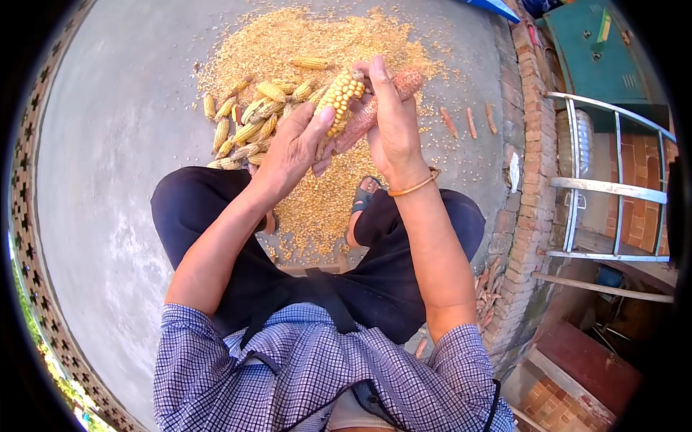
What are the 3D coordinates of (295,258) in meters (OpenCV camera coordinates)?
(-0.184, 0.159, 0.770)

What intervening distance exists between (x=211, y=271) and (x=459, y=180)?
88.8 cm

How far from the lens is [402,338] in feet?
1.312

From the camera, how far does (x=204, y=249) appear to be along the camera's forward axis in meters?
0.230

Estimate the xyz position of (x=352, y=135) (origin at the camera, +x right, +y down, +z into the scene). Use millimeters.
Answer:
(7, -94, 256)

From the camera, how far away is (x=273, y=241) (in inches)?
29.65

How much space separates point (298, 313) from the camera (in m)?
0.336

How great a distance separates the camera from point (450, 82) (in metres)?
0.733

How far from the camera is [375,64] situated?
18.2 cm

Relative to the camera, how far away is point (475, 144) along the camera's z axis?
793 mm

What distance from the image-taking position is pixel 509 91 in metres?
0.789

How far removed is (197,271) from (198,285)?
0.77 inches

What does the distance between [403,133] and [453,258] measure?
0.562ft

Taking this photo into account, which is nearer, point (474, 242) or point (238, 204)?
point (238, 204)

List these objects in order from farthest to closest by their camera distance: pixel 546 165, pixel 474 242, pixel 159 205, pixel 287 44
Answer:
pixel 546 165
pixel 287 44
pixel 474 242
pixel 159 205

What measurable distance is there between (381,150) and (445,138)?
2.251 ft

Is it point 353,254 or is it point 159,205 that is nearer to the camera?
point 159,205

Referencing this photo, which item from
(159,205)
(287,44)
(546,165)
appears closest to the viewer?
(159,205)

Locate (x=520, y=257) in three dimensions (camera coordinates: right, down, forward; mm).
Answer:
(892, 225, 867)

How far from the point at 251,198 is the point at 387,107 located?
0.171m

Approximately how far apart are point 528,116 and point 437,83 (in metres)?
0.578

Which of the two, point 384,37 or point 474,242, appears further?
point 384,37

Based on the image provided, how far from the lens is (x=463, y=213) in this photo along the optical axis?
0.307m
